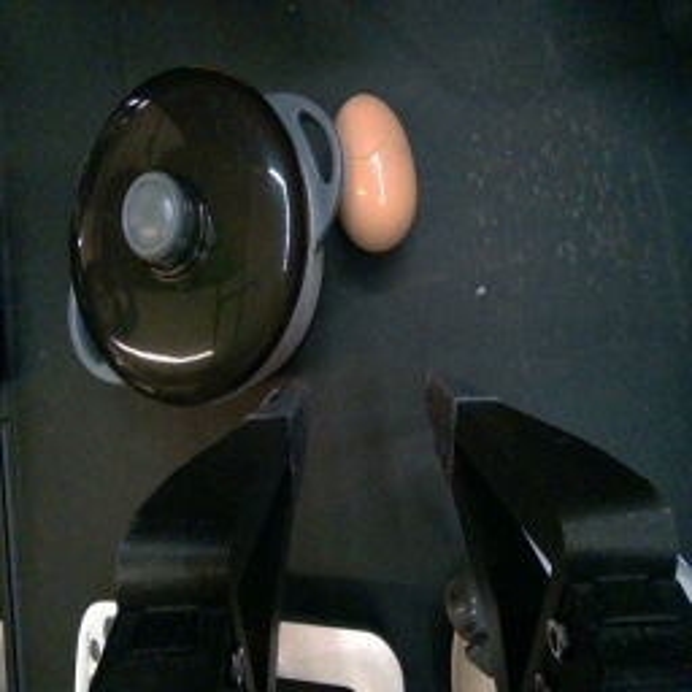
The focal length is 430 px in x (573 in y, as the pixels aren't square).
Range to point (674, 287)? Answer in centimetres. The camera is 22.2 centimetres from point (674, 287).
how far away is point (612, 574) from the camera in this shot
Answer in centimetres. 7.1 centimetres, roughly.
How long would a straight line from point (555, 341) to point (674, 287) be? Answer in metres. Around 0.064 metres.
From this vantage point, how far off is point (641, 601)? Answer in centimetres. 6.9 centimetres, roughly.
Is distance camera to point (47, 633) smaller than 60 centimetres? Yes
